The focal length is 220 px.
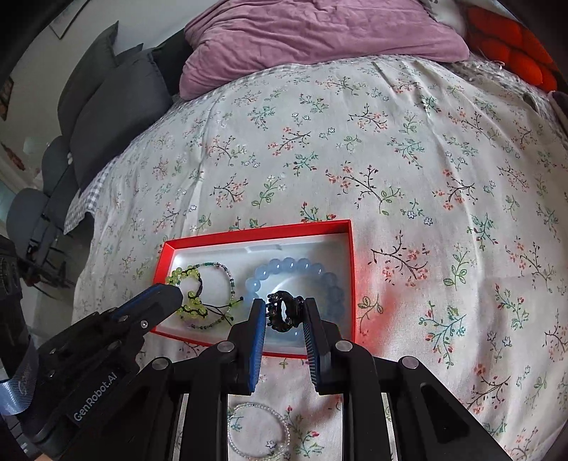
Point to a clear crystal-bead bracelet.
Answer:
(257, 431)

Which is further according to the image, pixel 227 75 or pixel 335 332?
pixel 227 75

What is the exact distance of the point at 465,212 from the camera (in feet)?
0.527

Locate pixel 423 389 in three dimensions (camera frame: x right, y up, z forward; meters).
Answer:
(0.048, -0.048, 0.053)

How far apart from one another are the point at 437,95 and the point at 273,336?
373mm

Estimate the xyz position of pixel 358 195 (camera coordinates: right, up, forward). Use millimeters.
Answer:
(74, 56, 209)

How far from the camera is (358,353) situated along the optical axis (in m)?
0.073

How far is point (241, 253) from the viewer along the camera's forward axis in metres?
0.184

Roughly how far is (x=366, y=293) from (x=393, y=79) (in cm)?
32.8

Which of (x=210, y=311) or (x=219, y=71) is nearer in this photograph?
(x=210, y=311)

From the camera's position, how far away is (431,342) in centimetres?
13.1

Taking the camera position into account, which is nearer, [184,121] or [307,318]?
[307,318]

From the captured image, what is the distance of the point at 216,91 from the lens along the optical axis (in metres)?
0.395

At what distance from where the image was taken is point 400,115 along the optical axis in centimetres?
22.4

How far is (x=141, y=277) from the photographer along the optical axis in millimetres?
260

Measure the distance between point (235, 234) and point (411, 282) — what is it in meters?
0.152

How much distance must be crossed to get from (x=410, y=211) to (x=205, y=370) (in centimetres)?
20.8

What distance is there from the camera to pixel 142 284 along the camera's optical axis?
254 mm
